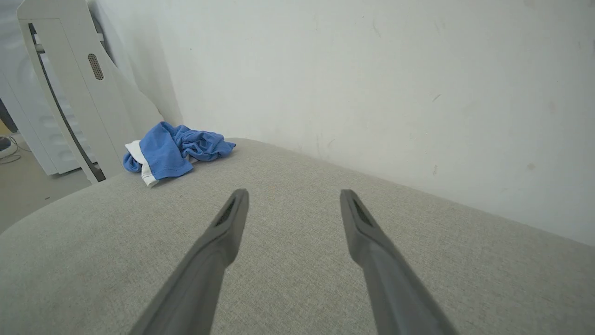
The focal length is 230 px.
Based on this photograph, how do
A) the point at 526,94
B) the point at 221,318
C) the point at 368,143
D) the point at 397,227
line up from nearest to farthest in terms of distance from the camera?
the point at 221,318
the point at 397,227
the point at 526,94
the point at 368,143

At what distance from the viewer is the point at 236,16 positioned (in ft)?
1.895

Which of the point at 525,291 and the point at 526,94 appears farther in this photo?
the point at 526,94

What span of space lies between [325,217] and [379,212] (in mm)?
71

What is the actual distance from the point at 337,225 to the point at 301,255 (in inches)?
2.42

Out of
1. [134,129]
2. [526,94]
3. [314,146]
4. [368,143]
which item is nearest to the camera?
[526,94]

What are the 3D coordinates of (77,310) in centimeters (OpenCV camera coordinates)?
(-20.3, 11.6, 19.6)

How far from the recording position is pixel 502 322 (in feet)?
0.532

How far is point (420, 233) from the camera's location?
9.87 inches

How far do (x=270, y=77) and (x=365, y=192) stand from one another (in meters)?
0.423

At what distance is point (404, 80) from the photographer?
39.2 centimetres

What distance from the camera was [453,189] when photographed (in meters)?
0.412

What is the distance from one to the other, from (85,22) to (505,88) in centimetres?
113.5

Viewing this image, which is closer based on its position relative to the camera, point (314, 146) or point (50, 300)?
point (50, 300)

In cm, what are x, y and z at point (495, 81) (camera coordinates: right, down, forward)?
(28.4, -14.9, 31.4)

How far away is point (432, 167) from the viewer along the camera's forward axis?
0.423m

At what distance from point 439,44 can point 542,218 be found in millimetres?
318

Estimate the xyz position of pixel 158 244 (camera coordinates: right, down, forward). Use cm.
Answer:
(-15.8, 6.7, 25.2)

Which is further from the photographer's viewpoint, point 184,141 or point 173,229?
point 184,141

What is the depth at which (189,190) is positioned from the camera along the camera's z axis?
13.65 inches

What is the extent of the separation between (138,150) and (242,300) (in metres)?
0.367

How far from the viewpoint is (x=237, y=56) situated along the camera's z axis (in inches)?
25.06

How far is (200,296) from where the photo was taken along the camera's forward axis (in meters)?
0.063
